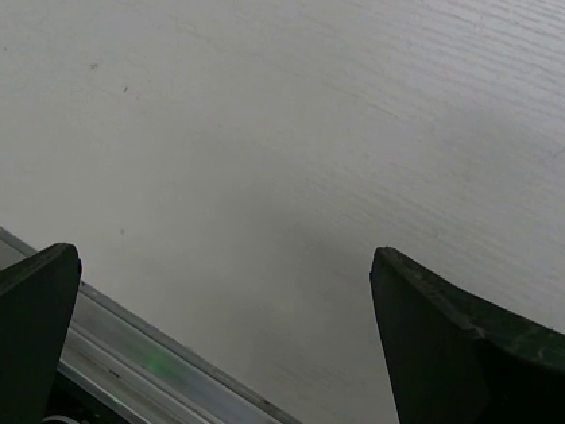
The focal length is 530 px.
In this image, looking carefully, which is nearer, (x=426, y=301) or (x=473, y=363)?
(x=473, y=363)

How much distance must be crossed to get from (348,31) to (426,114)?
0.057 metres

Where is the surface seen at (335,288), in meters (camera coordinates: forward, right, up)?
(0.290, 0.028, -0.041)

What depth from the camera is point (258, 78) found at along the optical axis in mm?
287

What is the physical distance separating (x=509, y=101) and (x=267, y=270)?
149 mm

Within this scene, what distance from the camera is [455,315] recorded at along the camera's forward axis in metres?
0.097

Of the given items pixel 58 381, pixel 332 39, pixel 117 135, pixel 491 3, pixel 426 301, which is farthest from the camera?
pixel 58 381

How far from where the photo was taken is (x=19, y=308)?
11.0 cm

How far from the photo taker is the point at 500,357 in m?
0.077

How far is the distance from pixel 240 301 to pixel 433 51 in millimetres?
169

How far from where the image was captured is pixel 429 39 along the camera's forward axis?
0.844 feet

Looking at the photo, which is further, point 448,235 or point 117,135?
point 117,135

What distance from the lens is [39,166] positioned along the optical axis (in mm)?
343

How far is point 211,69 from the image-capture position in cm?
29.4

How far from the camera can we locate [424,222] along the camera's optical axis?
27.0 centimetres

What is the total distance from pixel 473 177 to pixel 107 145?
212mm

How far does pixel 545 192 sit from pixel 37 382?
22.7 cm

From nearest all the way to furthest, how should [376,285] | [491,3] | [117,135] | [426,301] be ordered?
[426,301], [376,285], [491,3], [117,135]

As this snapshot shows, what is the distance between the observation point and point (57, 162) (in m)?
0.338

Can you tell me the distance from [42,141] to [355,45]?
0.696ft

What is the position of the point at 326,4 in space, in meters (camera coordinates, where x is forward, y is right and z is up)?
(0.270, 0.023, 0.106)

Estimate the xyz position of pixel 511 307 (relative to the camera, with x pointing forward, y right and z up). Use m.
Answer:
(0.264, 0.110, -0.046)

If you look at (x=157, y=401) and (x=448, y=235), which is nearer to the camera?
(x=448, y=235)
